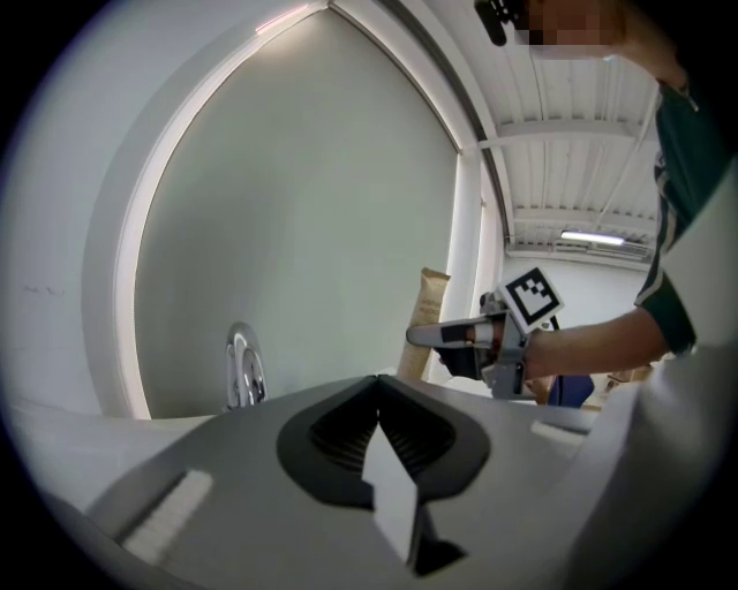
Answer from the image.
From the camera, how far is the wrapper at <431, 318>? Give it in m. No need to be exact. Answer: 0.23 m
please estimate depth for the surface at <490, 378>
Give it in m. No need to be exact. Answer: 0.17 m
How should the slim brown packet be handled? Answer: Grip it gently around the middle so the packaging doesn't get crushed or torn.
Depth estimate for the surface at <310, 278>, please. Give it in m. No need to be exact. Answer: 0.49 m
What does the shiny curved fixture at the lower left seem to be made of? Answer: It seems to be made of polished, chrome-like metal.
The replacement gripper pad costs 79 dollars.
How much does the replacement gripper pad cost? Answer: 79 dollars
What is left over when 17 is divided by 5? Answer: The remainder is 2, because 5 goes into 17 three times to make 15.
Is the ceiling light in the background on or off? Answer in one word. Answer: On
